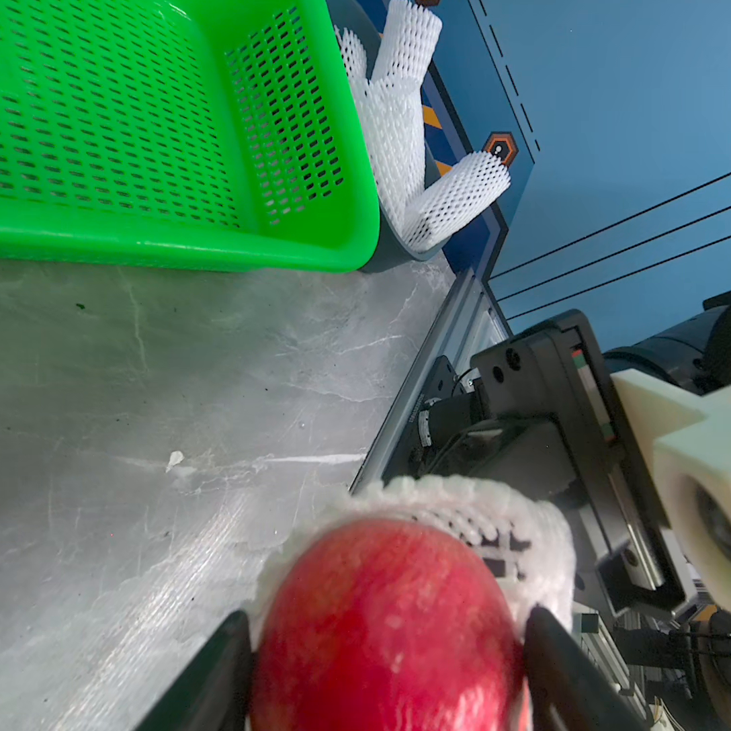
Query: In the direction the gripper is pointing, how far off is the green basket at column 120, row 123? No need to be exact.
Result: 0.26 m
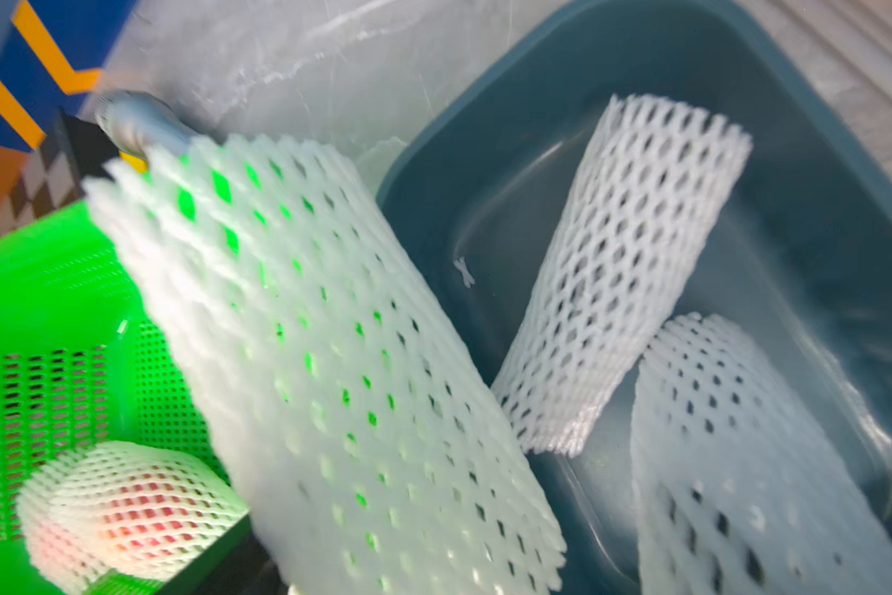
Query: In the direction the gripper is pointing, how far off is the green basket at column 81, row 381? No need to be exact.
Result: 0.19 m
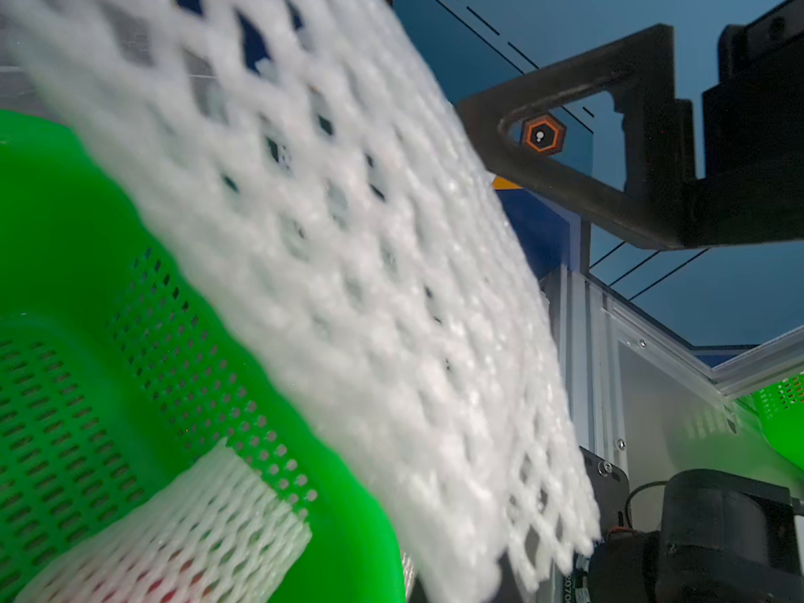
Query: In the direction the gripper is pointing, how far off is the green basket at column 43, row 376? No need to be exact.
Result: 0.11 m
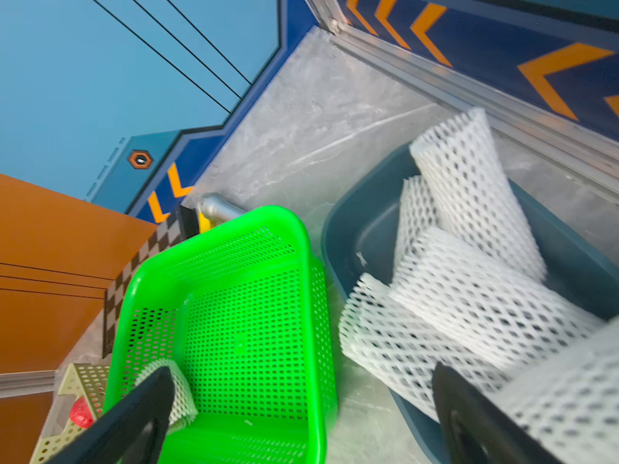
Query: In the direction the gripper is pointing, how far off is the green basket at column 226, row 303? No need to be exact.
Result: 0.28 m
